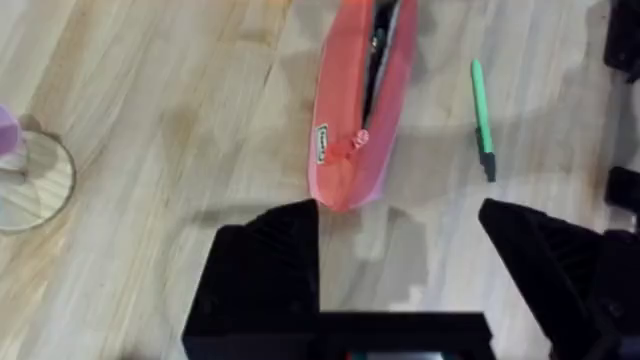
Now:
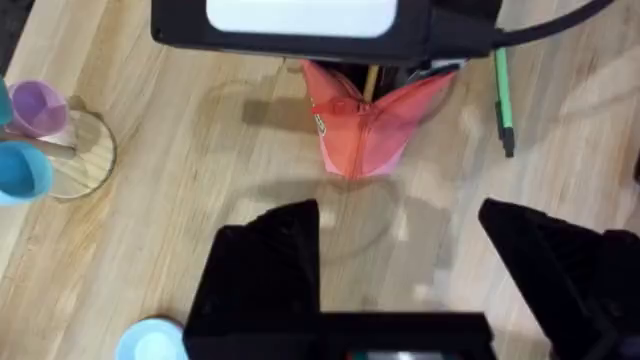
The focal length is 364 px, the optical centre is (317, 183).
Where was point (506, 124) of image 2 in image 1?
[487, 149]
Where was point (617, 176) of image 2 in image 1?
[590, 198]
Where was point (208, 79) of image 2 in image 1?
[182, 100]
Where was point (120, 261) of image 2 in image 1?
[77, 301]
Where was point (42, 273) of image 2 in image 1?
out of view
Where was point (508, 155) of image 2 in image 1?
[490, 179]
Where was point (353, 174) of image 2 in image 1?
[340, 200]
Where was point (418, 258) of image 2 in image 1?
[406, 287]
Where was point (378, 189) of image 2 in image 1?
[363, 215]
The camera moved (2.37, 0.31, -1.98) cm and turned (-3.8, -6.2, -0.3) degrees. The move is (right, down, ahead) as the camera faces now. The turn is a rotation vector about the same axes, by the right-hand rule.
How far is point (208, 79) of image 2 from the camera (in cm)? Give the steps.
Same point in image 1: (182, 100)
Lens distortion: small
Corrected for the turn = (182, 100) rotated by (3.8, 6.2, 0.3) degrees = (224, 77)
Parallax in x = 224 - 208 = 16 px
Pixels from centre = 224 - 317 = -93 px
Depth = (focal length * move right - pixels from centre * move ahead) / parallax = (364 * 2.37 - (-93) * (-1.98)) / 16 = (862.68 - 184.14) / 16 = 678.54 / 16 = 42.4 cm
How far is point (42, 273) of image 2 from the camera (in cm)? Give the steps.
Same point in image 1: out of view, so can't triangulate
Estimated depth ~ 41.2 cm
